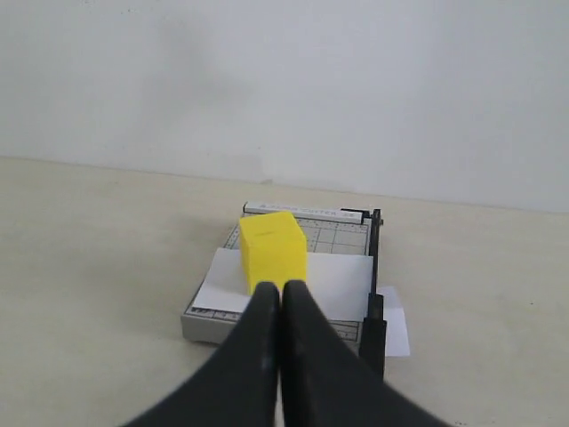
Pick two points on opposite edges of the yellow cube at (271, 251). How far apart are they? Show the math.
True span ≈ 6.8 cm
Opposite edges: (241, 256), (307, 246)
Apparent span = √((307 − 241)² + (256 − 246)²) = 67 px
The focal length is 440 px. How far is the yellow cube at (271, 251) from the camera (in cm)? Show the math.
Depth = focal length × true span ÷ apparent span = 440 × 6.8 ÷ 67 = 44.7 cm
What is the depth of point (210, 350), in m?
0.444
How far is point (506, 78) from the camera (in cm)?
58.8
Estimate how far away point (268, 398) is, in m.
0.068
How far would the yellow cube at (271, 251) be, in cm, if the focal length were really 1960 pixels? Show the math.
Depth = focal length × true span ÷ apparent span = 1960 × 6.8 ÷ 67 = 198.9 cm
